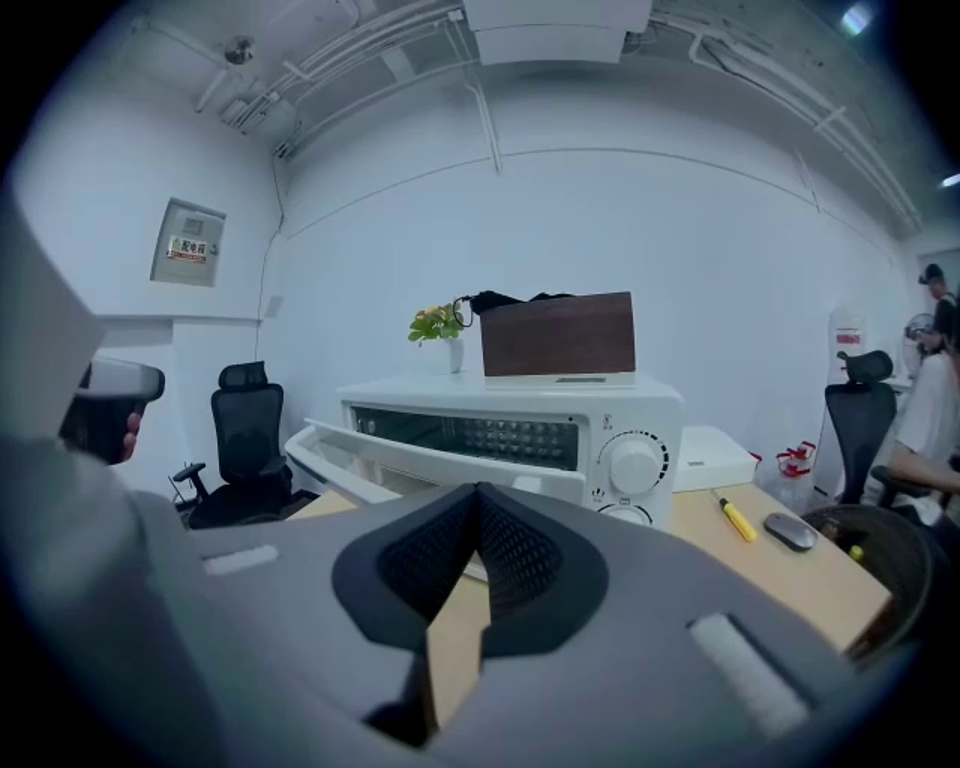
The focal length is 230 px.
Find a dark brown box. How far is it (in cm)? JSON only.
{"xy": [558, 335], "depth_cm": 27.5}
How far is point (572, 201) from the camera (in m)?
0.892
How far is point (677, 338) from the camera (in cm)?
84.3
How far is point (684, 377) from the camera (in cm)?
84.8
